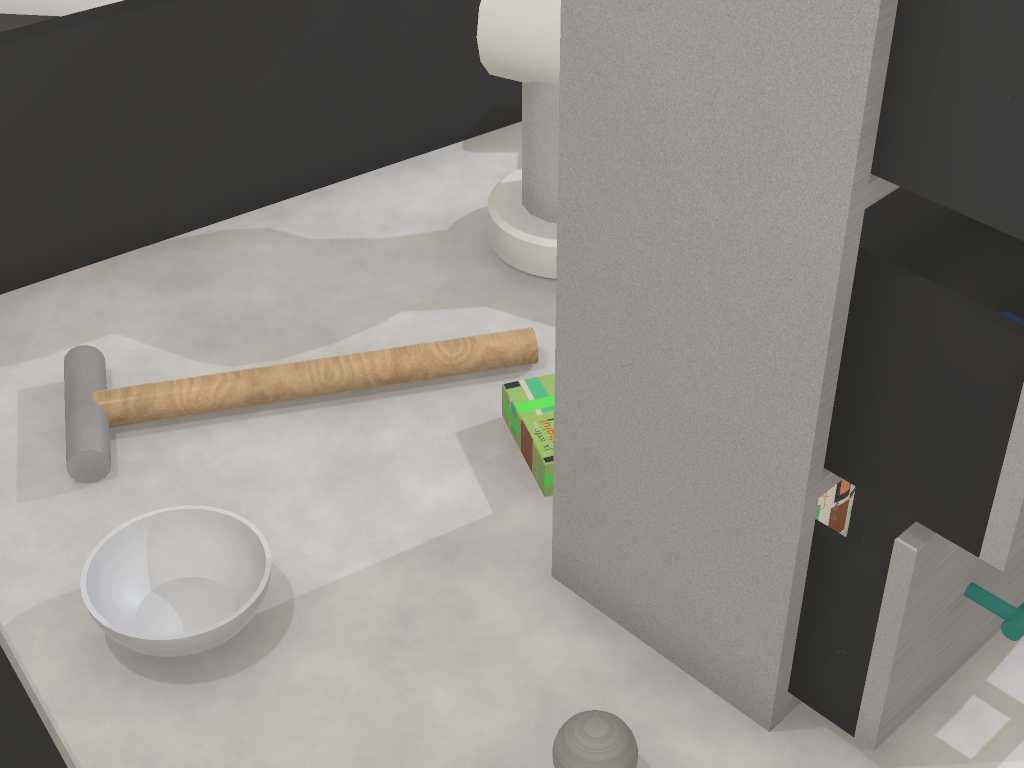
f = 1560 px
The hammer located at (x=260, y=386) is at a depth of 39.9 in.
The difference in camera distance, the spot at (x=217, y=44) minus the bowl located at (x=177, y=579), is 8.9 in.
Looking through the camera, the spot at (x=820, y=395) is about 26.6 in away.
